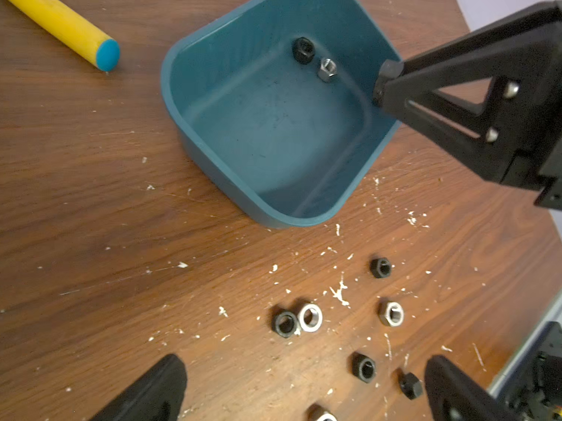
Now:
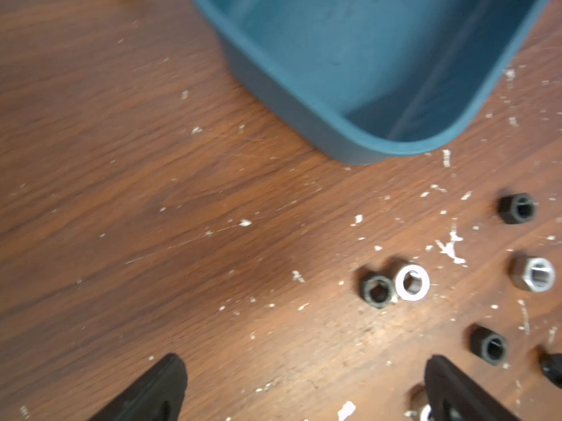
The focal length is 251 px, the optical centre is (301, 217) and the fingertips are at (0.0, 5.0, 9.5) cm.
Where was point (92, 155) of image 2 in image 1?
[45, 195]
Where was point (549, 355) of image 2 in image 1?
[404, 375]
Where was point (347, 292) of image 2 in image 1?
[262, 326]
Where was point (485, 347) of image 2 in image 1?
[361, 368]
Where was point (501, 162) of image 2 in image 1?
[372, 236]
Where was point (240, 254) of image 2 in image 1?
[175, 291]
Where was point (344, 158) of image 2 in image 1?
[264, 223]
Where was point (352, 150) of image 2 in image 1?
[268, 219]
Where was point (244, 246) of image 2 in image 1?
[179, 284]
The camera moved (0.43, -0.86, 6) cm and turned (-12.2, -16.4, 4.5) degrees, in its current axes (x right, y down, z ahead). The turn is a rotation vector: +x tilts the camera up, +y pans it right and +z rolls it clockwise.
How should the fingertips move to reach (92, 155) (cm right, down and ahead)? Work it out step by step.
Match in image 1: (45, 195)
Lens distortion: small
Corrected for the turn = (45, 195) rotated by (12.2, 16.4, -4.5) degrees = (154, 164)
Shift in x = 154 - 92 = 62 px
Pixels from centre = 154 - 301 = -147 px
Depth = (focal length · move right - pixels from centre · move ahead) / shift = (251 · 0.43 - (-147) · 6) / 62 = (107.93 - (-882)) / 62 = 989.93 / 62 = 16.0 cm
Right of the camera ≈ -13.4 cm
Down from the camera ≈ -3.8 cm
From the fingertips = (right, down, depth) - fingertips = (-13.4, -3.8, 16.0) - (0.0, 5.0, 9.5) = (-13.4, -8.8, 6.5) cm
Between the fingers? no
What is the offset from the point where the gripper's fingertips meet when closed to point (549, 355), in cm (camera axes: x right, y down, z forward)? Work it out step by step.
Match in image 1: (404, 375)
Lens distortion: small
Corrected for the turn = (404, 375) rotated by (12.2, 16.4, -4.5) degrees = (496, 317)
Shift in x = 496 - 549 = -53 px
Pixels from centre = 496 - 301 = 195 px
Depth = (focal length · move right - pixels from centre · move ahead) / shift = (251 · 0.43 - 195 · 6) / (-53) = (107.93 - 1170) / (-53) = -1062.07 / (-53) = 20.0 cm
Right of the camera ≈ 19.9 cm
Down from the camera ≈ 10.2 cm
From the fingertips = (right, down, depth) - fingertips = (19.9, 10.2, 20.0) - (0.0, 5.0, 9.5) = (19.9, 5.2, 10.5) cm
Between the fingers? no
